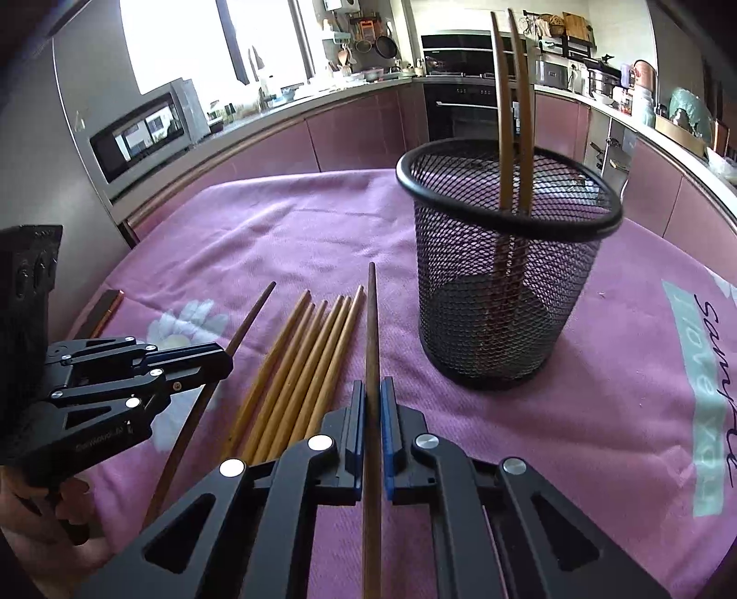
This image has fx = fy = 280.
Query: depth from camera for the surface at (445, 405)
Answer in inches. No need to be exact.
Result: 5
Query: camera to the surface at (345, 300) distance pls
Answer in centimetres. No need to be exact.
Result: 18
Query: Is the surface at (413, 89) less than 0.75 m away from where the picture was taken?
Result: No.
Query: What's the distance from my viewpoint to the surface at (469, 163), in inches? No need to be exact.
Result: 4
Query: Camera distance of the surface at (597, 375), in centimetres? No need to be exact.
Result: 12
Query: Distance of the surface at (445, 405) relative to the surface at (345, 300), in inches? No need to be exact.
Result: 4
